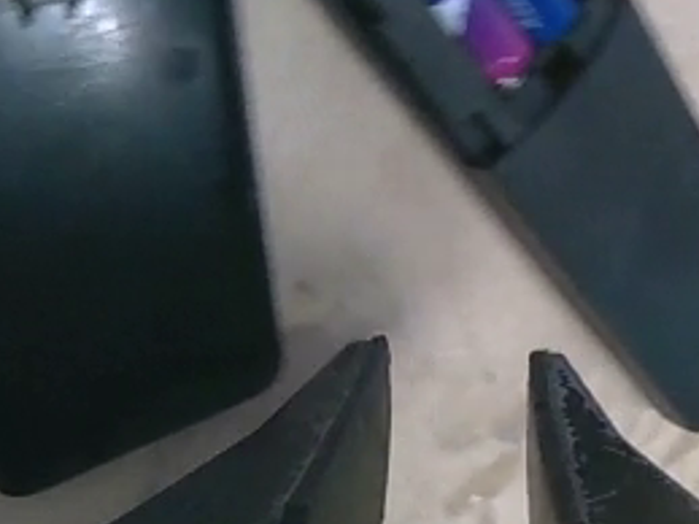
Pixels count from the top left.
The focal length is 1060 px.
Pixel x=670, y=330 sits 19.3cm from the camera.
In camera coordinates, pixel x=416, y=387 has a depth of 17.4cm.
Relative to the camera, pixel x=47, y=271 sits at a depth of 12.4cm.
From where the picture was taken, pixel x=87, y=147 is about 12.2cm away.
